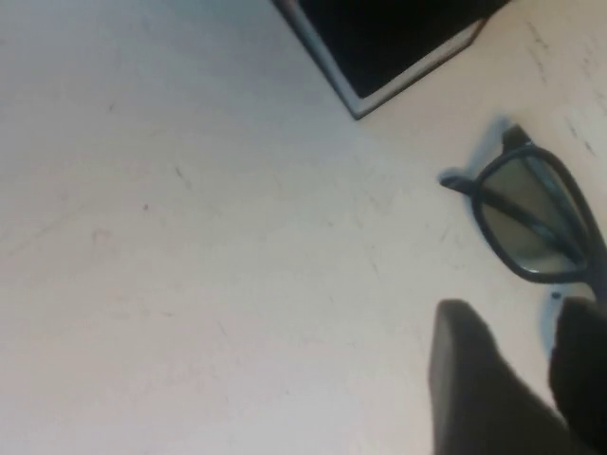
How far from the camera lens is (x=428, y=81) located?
0.926 ft

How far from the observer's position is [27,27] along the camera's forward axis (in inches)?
11.57

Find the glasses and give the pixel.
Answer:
(531, 221)

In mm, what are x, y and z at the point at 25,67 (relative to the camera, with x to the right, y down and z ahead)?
(-140, -87, 293)

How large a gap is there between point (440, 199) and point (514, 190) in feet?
0.11

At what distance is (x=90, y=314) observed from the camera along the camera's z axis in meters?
0.29

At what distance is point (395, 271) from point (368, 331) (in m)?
0.03

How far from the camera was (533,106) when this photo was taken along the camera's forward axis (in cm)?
28.0

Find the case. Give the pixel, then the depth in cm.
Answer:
[398,39], 24.9 cm

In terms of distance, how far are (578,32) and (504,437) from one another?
0.26 meters

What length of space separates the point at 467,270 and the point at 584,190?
0.222 ft

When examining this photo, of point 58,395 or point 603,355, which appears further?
point 58,395

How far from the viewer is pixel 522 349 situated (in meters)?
0.28

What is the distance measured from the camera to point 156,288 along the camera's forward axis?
28.7 cm

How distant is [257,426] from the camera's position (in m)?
0.28

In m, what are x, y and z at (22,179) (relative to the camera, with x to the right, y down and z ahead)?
(-0.140, -0.030, 0.292)

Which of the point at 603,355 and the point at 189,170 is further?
the point at 189,170

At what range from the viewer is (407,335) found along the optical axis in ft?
0.92
